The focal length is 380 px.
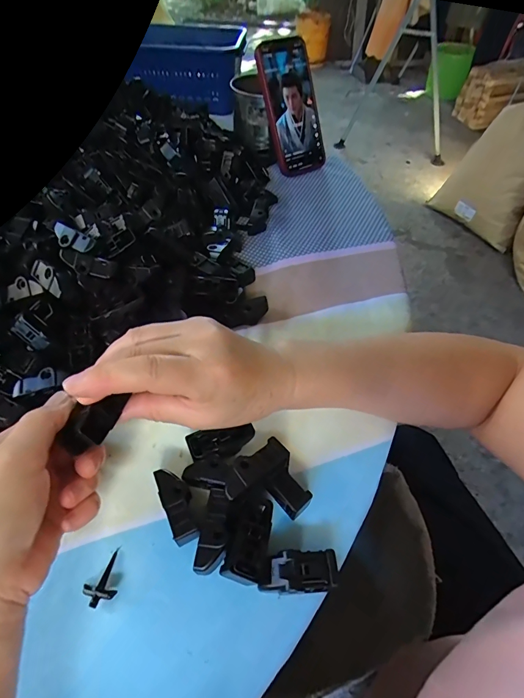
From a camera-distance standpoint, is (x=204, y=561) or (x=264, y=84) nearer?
(x=204, y=561)

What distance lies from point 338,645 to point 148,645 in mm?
451

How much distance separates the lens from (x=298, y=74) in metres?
0.520

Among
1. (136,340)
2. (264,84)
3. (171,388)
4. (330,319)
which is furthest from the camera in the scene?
(264,84)

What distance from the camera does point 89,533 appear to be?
25.3cm

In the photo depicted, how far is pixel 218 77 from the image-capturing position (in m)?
0.650

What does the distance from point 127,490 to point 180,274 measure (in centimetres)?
18.9

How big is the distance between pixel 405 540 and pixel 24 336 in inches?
18.11

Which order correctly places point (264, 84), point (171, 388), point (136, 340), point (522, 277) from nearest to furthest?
point (171, 388) < point (136, 340) < point (264, 84) < point (522, 277)

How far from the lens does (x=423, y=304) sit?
1504mm

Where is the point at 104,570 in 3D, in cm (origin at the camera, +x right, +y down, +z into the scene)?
(-10.0, 14.0, 24.0)

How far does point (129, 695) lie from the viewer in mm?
205

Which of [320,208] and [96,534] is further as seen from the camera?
[320,208]

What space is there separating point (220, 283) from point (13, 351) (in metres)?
0.178

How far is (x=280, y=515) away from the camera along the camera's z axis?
0.863ft

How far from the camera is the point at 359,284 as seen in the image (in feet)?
1.416

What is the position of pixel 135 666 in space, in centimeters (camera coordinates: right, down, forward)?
(-7.1, 17.8, 21.3)

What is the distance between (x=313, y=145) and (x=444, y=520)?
0.555 m

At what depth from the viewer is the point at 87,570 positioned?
0.793 ft

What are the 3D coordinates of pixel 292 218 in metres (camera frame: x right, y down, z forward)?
(0.039, -0.168, 0.487)

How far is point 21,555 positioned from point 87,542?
83 mm

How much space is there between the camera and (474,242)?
1.798 meters

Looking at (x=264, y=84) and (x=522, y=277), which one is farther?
(x=522, y=277)
